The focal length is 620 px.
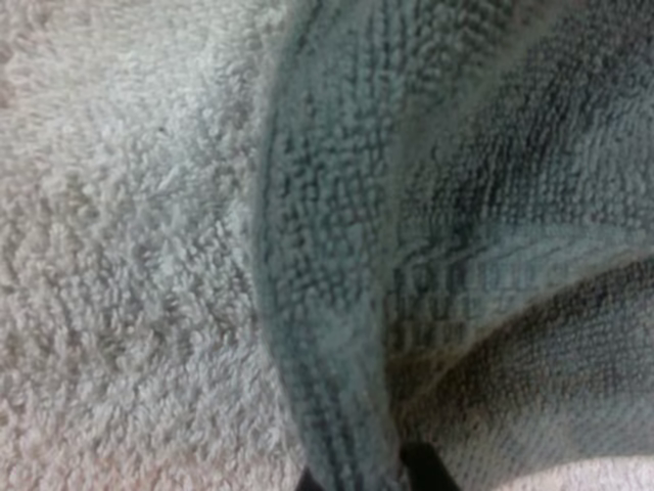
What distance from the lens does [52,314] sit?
4.24 inches

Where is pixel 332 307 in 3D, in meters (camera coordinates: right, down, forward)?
(-0.001, 0.007, 0.091)

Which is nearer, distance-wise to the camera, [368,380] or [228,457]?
[368,380]

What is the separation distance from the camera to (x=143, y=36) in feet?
0.311

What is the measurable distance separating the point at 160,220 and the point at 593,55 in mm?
78

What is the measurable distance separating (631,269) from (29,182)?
10.9 centimetres

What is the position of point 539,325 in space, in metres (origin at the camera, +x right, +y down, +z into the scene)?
(0.038, 0.013, 0.120)

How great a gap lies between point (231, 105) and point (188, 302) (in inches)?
1.39

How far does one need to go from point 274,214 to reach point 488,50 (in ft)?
0.137

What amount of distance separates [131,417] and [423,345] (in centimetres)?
5.6

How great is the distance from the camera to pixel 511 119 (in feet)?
0.341

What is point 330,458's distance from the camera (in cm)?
8.6

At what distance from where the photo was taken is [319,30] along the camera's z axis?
91mm

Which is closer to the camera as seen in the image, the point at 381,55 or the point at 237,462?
the point at 381,55

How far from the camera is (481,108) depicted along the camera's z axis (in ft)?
0.332

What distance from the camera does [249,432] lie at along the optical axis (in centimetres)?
12.3

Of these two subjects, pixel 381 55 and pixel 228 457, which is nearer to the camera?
pixel 381 55

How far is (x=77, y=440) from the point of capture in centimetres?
11.7

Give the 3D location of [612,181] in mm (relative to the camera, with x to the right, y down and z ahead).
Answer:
(49, -13, 112)

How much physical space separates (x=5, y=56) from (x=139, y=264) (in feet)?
0.123

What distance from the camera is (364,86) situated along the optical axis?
0.294 ft
